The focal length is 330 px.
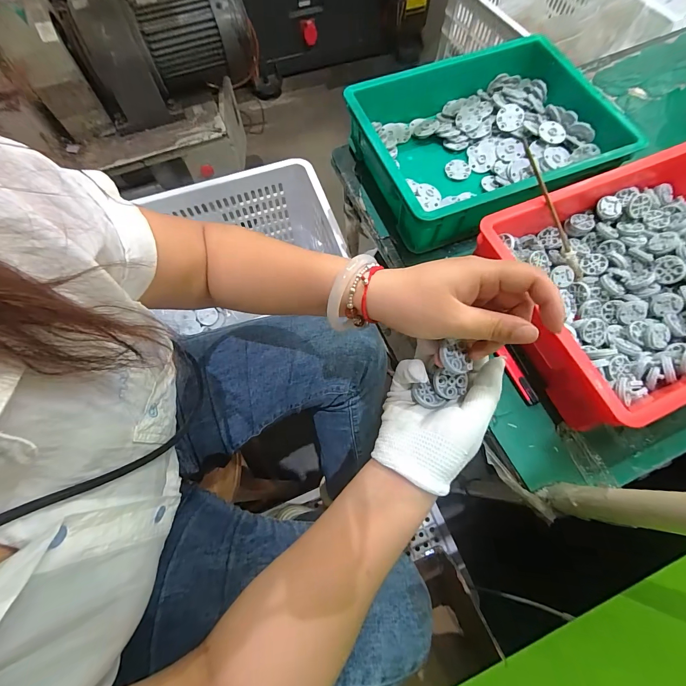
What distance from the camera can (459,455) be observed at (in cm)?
24.8

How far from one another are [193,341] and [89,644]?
32.8 cm

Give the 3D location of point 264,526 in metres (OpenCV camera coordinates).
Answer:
(-0.090, 0.209, 0.382)

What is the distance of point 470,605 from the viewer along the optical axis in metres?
0.70

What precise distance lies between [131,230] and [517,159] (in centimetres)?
54.5

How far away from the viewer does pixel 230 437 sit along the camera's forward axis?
45.8cm

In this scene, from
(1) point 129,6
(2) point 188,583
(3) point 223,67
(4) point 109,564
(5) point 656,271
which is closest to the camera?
(4) point 109,564

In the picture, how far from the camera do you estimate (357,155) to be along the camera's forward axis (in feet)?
1.77

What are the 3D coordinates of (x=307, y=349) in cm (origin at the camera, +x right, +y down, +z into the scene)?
(-4.5, 0.9, 42.9)

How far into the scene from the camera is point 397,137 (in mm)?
553

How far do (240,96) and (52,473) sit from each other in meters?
2.14

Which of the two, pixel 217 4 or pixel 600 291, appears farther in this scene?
pixel 217 4

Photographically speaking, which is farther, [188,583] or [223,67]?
[223,67]

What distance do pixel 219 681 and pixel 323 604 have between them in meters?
0.08

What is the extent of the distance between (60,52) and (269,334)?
109.3 centimetres

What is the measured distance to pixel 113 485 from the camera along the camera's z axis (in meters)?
0.22

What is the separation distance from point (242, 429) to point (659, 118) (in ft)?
2.91

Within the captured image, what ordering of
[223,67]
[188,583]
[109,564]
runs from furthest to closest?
[223,67] > [188,583] > [109,564]

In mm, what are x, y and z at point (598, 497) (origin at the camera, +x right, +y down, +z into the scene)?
(231, 140, 304)

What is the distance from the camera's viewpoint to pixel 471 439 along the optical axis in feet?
0.83

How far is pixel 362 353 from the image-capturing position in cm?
44.2

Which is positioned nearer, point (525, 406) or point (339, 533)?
point (339, 533)

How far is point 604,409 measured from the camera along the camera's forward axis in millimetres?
365
